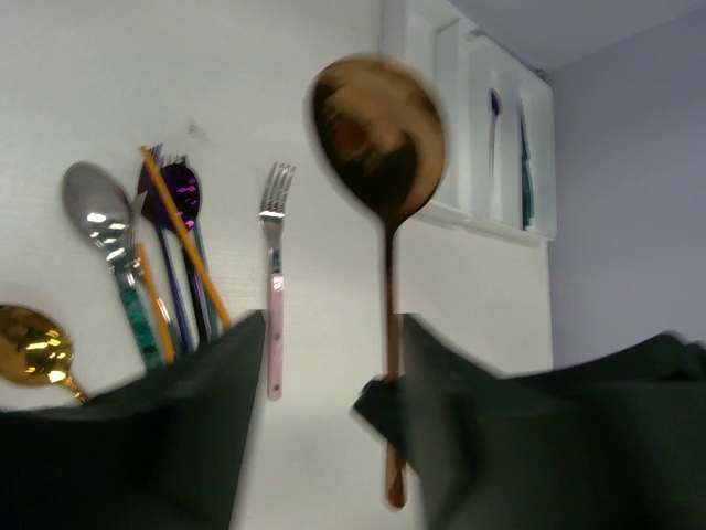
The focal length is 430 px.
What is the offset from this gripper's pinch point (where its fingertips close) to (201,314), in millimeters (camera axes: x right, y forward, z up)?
(-114, 200, -17)

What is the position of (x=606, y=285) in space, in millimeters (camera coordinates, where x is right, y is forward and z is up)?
(429, 711, -22)

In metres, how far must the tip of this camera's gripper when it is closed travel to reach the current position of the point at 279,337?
0.254

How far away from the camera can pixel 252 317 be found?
0.135 m

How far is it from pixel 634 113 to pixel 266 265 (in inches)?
26.17

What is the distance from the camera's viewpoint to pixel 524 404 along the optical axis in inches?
2.73

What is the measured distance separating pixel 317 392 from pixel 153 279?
187 millimetres

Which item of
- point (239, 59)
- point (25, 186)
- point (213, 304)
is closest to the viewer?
point (25, 186)

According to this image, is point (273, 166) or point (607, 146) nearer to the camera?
point (273, 166)

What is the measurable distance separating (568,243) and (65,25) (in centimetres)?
75.9

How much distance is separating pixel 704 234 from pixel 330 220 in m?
0.561

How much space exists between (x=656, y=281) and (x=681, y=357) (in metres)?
0.634

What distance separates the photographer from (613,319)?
700 mm

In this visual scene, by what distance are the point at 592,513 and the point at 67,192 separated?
34.4 cm

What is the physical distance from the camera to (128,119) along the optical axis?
1.073 ft

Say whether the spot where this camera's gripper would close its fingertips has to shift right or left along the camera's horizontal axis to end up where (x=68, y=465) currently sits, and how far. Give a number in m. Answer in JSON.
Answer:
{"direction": "left", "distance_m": 0.026}

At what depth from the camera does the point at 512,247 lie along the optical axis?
2.195ft

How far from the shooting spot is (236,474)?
0.106 m

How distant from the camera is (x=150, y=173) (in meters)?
0.321

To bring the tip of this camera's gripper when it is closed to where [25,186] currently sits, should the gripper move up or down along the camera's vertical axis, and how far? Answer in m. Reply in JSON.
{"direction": "up", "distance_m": 0.074}

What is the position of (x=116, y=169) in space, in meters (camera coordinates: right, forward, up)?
(-0.173, 0.319, 0.076)

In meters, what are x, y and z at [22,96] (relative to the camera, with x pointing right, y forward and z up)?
(-0.218, 0.285, 0.117)

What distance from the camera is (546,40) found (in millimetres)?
711

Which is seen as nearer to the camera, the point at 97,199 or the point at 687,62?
the point at 97,199

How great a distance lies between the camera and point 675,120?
2.128ft

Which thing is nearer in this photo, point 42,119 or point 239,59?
point 42,119

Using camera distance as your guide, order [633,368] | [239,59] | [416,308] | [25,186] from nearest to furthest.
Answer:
[633,368] < [25,186] < [239,59] < [416,308]
